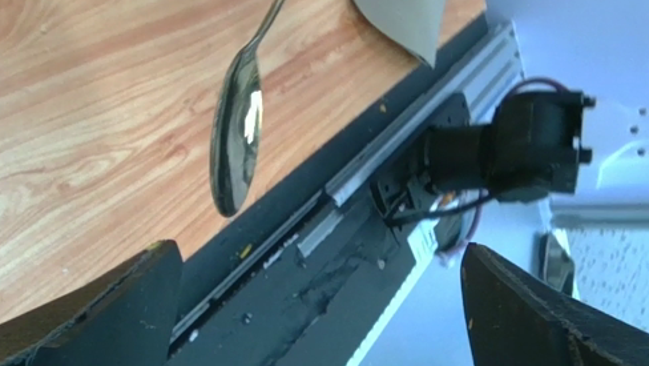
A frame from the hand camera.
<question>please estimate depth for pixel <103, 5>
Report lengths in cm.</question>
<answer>30.3 centimeters or so.</answer>
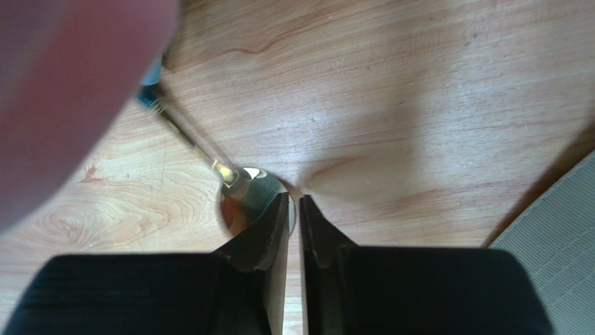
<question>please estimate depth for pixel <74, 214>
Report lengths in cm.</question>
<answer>23.8 centimeters or so.</answer>
